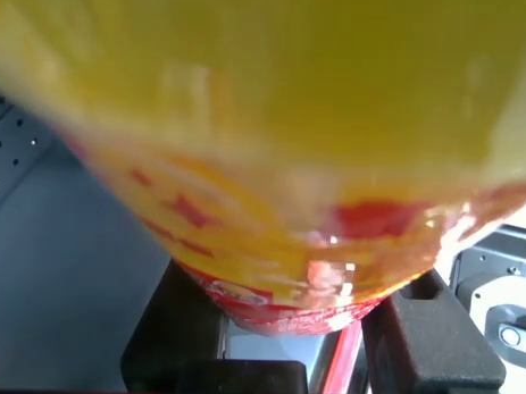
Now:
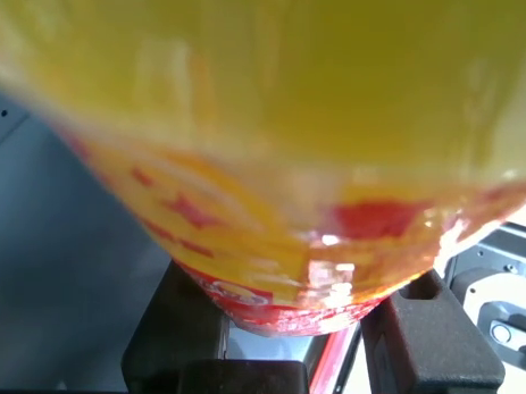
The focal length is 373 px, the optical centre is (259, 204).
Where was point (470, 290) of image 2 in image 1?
[475, 295]
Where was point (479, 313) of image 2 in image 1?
[486, 318]
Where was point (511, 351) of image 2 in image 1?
[522, 353]
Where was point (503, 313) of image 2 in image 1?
[510, 316]
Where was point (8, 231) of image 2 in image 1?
[24, 272]
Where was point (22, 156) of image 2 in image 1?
[33, 200]
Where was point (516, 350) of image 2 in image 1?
out of view
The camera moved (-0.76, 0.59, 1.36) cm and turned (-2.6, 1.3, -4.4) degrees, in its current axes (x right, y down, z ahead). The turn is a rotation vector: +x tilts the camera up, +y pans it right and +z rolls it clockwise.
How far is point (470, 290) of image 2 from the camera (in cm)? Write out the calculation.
Match in image 1: (475, 295)
Lens distortion: small
Corrected for the turn = (475, 295) rotated by (2.6, -1.3, 4.4) degrees = (455, 292)
Parallax in x = 455 - 470 = -15 px
Pixels from centre = 455 - 259 = 196 px
Depth = (focal length · move right - pixels from centre · move ahead) / parallax = (373 · (-0.76) - 196 · 1.36) / (-15) = (-283.48 - 266.56) / (-15) = -550.04 / (-15) = 36.7 cm
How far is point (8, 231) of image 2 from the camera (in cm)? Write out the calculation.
Match in image 1: (24, 272)
Lens distortion: small
Corrected for the turn = (24, 272) rotated by (2.6, -1.3, 4.4) degrees = (10, 237)
Parallax in y = 237 - 231 = 6 px, too small to triangulate
Depth by eye ≈ 25.7 cm
